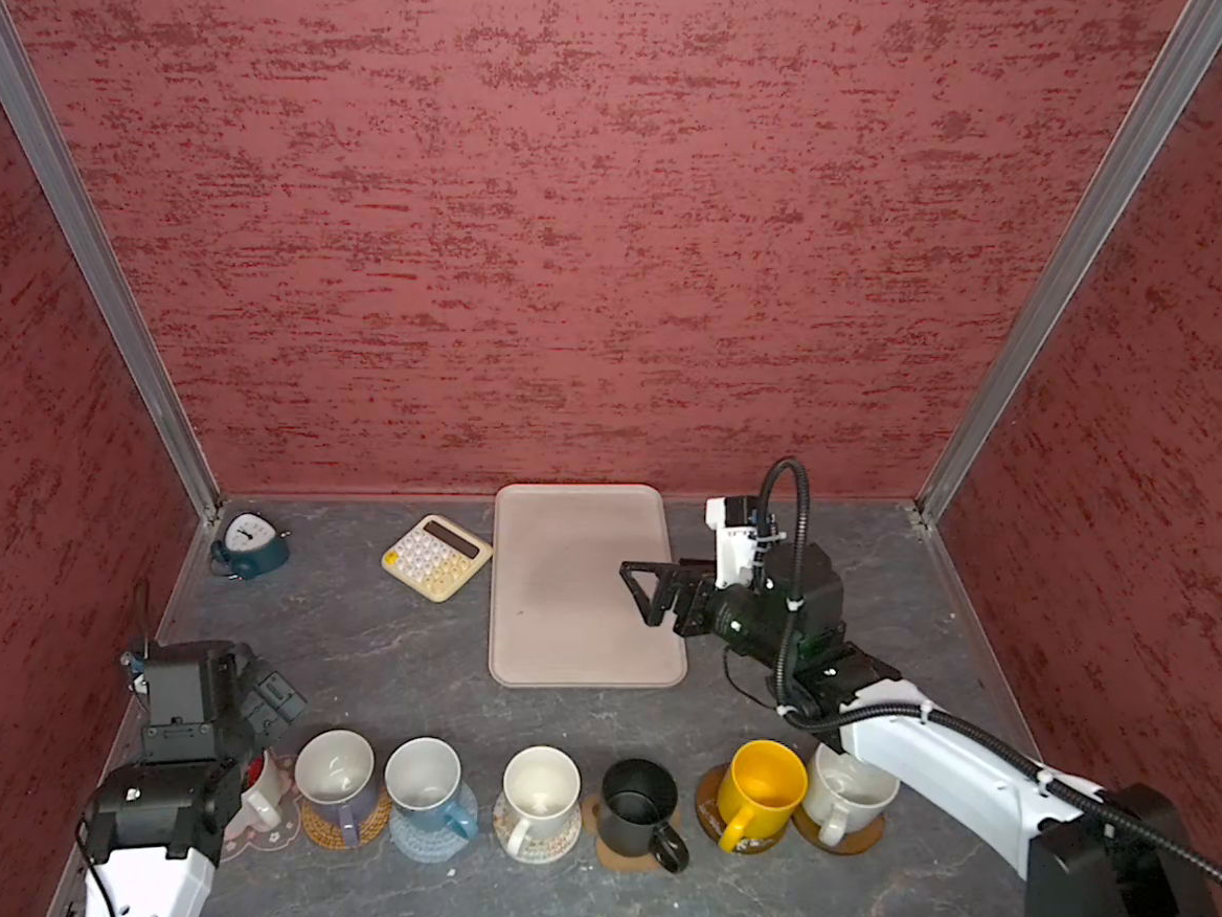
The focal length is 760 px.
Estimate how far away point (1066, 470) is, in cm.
96.5
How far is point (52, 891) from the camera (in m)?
0.90
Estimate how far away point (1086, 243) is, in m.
0.91
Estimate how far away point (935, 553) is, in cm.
123.5
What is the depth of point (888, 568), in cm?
115.9
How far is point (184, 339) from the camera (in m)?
1.05
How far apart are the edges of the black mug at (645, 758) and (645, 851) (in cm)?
10.6
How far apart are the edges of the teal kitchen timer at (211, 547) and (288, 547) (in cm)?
11.2
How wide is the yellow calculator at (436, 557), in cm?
12.8
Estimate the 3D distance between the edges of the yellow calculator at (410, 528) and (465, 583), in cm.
13.1
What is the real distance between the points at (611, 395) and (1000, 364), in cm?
53.4
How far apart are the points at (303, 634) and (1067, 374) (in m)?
1.07
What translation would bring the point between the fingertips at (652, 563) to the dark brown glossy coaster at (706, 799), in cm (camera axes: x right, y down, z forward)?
7.7, 28.3, 7.5
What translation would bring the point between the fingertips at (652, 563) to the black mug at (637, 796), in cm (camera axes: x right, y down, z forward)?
-0.8, 27.6, 6.1
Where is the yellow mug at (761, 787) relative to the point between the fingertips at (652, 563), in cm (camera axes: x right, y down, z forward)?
13.8, 26.5, 6.0
